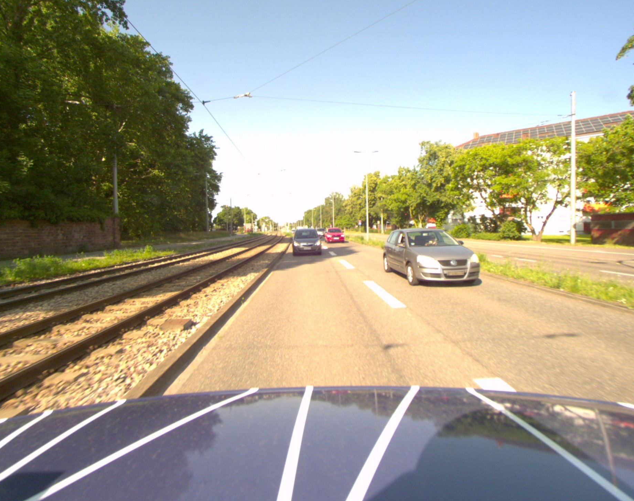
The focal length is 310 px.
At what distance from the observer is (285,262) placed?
16013 mm

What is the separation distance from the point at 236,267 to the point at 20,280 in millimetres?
6940

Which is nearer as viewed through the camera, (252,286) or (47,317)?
(47,317)

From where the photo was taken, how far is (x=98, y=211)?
21.8 m

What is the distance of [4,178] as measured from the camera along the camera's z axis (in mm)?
14244

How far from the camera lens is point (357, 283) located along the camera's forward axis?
928 cm

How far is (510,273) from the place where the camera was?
30.7 feet

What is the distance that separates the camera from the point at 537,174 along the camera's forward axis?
23118 mm

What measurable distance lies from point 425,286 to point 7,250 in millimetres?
18734

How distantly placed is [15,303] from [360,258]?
13057 millimetres

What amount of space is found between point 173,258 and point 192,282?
7.90 metres

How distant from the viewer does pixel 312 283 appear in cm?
935

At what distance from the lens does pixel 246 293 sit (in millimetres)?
7867

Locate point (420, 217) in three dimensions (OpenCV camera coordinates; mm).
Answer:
(17219, -5528, 52311)

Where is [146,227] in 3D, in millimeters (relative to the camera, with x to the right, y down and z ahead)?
(-19253, -2700, 34796)

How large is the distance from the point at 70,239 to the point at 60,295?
12910 mm

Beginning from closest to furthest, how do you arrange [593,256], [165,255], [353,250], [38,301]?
[38,301] < [593,256] < [165,255] < [353,250]

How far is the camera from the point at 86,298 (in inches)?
293

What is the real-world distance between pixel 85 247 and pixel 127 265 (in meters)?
7.10

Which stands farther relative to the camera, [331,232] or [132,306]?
[331,232]

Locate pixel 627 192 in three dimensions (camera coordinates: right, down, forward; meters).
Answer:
(29.66, -5.61, 30.27)

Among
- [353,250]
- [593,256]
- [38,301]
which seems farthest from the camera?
[353,250]

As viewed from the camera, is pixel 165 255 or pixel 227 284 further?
pixel 165 255
